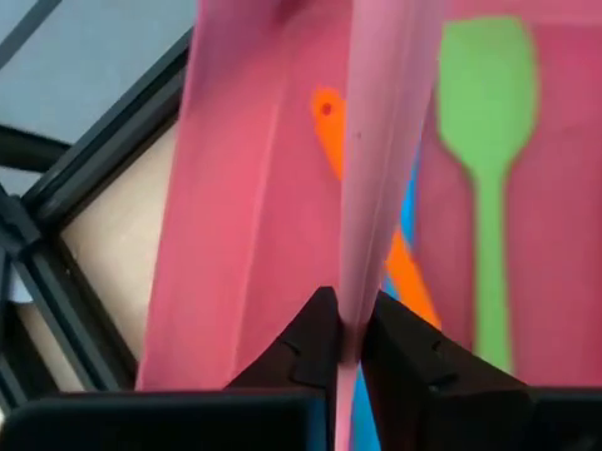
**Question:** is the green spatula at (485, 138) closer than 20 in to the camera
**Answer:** Yes.

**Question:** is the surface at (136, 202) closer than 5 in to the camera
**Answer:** No.

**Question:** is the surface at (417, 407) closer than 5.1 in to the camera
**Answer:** Yes.

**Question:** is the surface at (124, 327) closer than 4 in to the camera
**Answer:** No.

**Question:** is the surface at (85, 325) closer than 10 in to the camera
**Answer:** Yes.

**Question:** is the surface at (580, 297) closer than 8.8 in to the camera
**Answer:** Yes.

